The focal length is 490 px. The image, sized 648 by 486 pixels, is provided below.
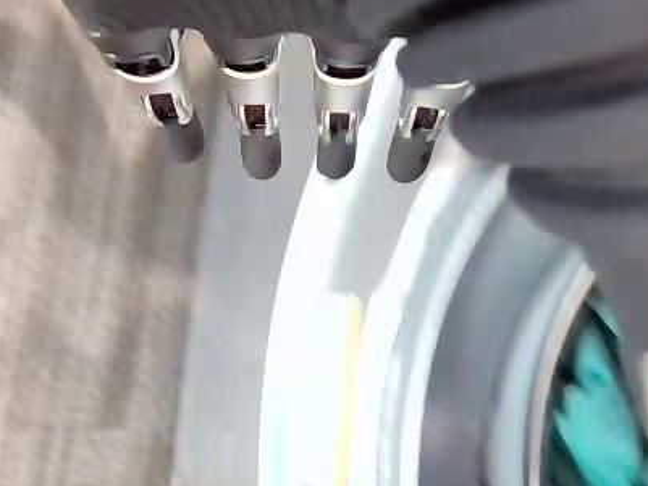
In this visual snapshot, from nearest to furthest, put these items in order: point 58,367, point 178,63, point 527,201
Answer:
point 527,201 < point 178,63 < point 58,367

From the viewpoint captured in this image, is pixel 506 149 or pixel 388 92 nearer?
pixel 506 149

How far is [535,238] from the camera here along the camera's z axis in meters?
0.148

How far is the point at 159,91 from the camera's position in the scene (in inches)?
5.11

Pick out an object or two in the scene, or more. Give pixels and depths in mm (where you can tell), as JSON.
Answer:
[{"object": "white door ring", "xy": [301, 352]}, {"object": "drum", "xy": [551, 305], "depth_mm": 153}, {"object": "teal cloth", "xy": [610, 425]}]

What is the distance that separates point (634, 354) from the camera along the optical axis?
10.9 cm

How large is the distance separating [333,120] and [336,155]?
0.068 feet

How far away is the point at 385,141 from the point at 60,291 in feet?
1.833

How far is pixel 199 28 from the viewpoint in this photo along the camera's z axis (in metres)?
0.088

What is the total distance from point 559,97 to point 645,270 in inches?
1.57

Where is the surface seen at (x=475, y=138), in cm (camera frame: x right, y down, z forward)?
(2.6, -1.8, 8.1)

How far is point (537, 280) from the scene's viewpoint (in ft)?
0.501

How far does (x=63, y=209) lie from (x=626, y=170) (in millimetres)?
636

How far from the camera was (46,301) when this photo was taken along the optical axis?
600 millimetres

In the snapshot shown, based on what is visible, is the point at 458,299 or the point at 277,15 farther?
the point at 458,299

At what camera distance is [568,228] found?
0.086 meters

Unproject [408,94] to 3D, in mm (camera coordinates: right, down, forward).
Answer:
(23, -40, 130)

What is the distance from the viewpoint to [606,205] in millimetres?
78
